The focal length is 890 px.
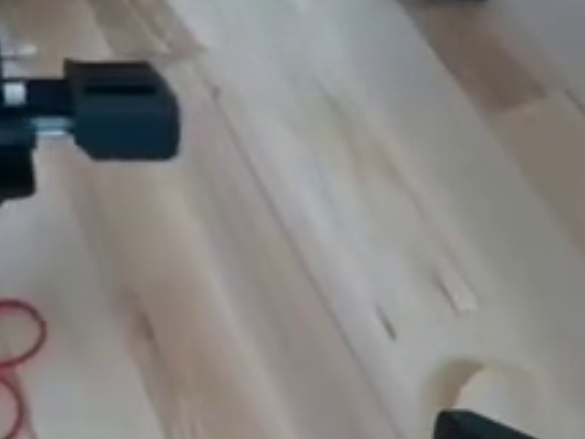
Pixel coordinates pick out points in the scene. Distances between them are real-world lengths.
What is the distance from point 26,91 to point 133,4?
0.588 ft

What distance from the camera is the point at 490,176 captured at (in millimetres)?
390

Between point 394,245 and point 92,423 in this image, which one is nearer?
point 92,423

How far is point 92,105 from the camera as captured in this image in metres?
0.26

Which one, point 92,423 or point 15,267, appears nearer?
point 92,423

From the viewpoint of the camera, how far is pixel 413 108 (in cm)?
40.8

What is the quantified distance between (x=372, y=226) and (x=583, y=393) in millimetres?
99

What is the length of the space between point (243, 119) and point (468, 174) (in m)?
0.10

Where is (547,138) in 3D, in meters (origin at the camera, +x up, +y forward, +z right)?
(0.033, 0.402, 0.103)

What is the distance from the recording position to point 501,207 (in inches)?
15.02

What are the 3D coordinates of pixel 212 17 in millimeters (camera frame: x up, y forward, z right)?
(96, 434, -40)

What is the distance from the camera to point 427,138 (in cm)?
39.9

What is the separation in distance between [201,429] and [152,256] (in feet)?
0.25

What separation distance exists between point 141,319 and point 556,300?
0.515 feet

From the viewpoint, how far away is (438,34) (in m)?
0.43

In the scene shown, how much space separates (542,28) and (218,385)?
0.744 ft

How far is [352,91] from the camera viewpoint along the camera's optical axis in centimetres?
41.2

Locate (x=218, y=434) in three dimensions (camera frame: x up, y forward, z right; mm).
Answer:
(-78, 319, -27)

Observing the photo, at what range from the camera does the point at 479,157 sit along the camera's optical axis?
1.296 ft

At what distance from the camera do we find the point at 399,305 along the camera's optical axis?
1.160ft
